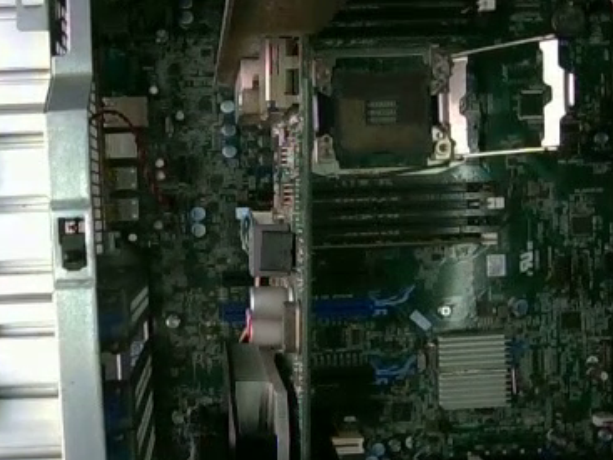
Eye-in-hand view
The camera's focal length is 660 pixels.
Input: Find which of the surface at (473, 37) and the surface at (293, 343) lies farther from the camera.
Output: surface at (473, 37)
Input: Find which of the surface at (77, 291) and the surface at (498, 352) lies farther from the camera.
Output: surface at (498, 352)
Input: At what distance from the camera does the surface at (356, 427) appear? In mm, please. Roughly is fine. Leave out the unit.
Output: 405
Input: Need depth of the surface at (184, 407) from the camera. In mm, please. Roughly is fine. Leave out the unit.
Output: 391
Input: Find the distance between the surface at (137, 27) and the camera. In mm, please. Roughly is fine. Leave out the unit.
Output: 383
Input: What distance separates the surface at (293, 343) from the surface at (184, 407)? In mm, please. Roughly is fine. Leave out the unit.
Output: 271
